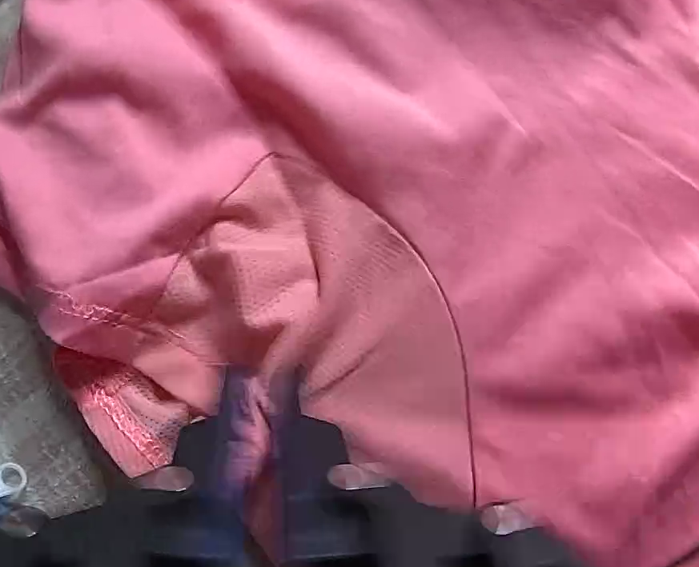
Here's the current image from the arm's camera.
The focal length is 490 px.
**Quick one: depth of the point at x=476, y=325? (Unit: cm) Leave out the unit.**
12.1

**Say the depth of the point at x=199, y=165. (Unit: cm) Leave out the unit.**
12.0

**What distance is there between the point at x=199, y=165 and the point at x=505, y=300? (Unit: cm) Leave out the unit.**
8.6

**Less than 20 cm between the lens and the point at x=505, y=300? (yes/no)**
yes

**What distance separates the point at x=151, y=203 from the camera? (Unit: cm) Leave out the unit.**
11.6

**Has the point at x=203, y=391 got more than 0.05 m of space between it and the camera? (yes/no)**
yes

